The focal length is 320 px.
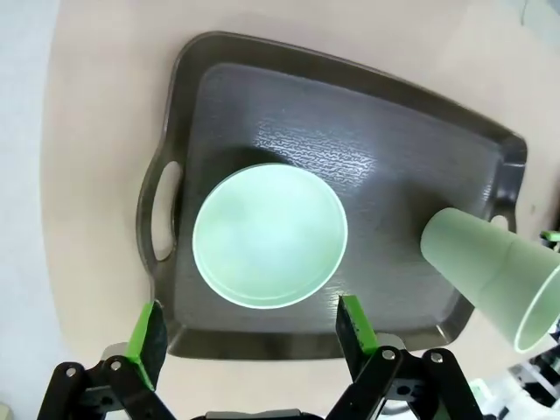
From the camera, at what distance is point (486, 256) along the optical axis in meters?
0.221

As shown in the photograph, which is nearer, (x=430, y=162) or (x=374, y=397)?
(x=374, y=397)

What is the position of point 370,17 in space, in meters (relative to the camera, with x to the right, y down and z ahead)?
(0.088, -0.181, 0.240)

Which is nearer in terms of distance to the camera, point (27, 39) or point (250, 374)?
point (27, 39)

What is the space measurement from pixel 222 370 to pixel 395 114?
1.089 feet

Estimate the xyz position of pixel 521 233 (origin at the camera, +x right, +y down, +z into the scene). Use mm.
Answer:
(369, 25, 371)

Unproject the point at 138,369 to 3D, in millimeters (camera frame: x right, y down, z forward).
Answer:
(-48, 54, 97)

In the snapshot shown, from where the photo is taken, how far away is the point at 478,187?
0.320m

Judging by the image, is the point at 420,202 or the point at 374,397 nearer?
the point at 374,397

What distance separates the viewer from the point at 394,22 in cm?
24.5

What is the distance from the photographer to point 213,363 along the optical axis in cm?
33.2

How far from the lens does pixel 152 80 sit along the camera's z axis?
22.7 centimetres

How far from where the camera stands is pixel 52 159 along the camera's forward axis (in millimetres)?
230

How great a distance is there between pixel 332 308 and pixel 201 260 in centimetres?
16.9

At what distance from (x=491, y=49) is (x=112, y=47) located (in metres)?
0.393

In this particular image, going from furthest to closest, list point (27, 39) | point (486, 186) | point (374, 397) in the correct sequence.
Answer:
point (486, 186) → point (27, 39) → point (374, 397)

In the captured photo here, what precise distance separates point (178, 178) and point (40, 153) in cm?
13.3

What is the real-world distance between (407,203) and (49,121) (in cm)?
34.9

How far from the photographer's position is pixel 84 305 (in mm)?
280

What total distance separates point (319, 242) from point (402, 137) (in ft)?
0.437

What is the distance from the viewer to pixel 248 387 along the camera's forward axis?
0.355m

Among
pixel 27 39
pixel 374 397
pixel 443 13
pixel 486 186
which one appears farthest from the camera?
pixel 486 186

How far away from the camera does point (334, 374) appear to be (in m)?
0.377
